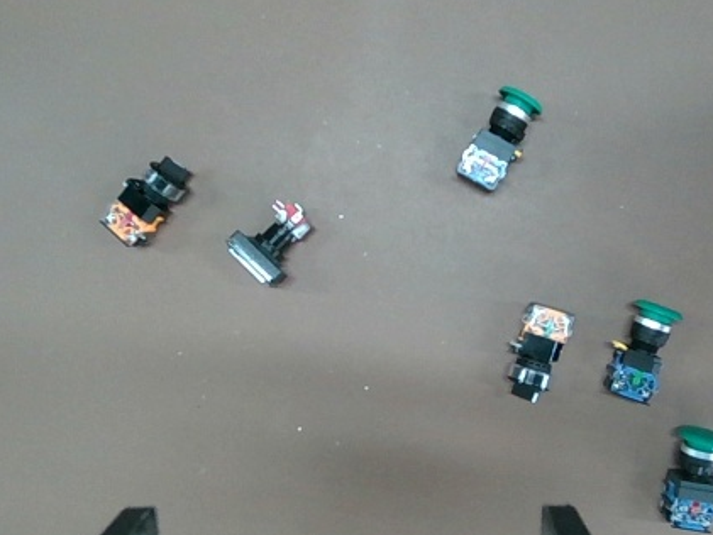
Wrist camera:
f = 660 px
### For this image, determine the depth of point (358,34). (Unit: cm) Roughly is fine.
Point (358,34) sits about 55 cm away.

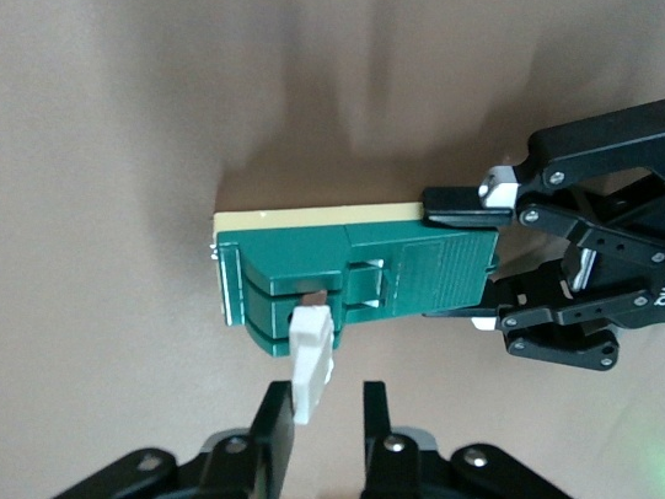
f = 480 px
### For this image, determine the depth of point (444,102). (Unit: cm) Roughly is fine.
Point (444,102) sits about 19 cm away.

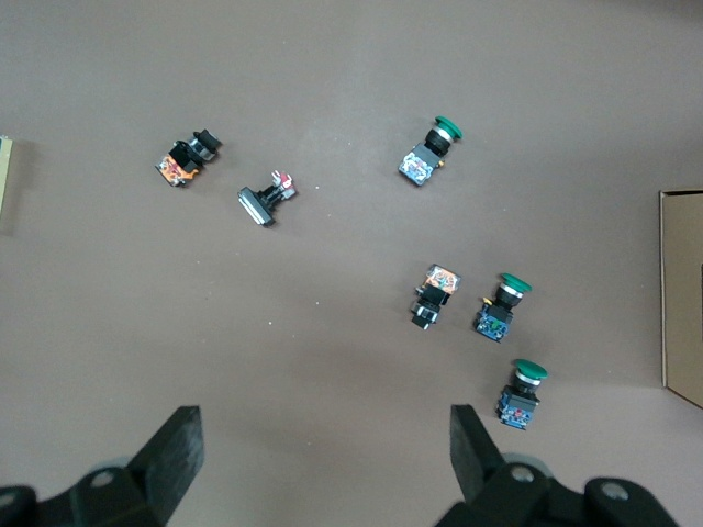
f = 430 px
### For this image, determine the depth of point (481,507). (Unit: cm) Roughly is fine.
Point (481,507) sits about 9 cm away.

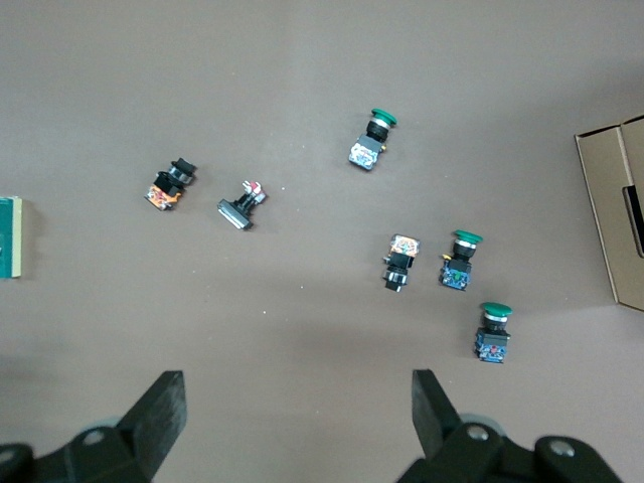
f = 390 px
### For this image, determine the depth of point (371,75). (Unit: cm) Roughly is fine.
Point (371,75) sits about 54 cm away.

